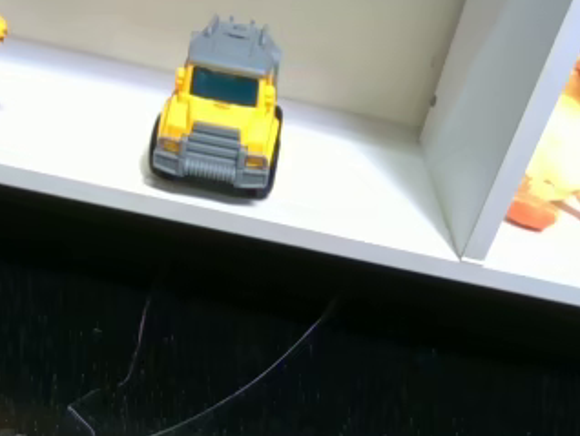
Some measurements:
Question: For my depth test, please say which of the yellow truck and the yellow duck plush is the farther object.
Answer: the yellow duck plush

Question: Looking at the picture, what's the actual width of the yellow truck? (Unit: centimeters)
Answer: 5.3 centimetres

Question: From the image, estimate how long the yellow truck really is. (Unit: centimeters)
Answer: 7.9 centimetres

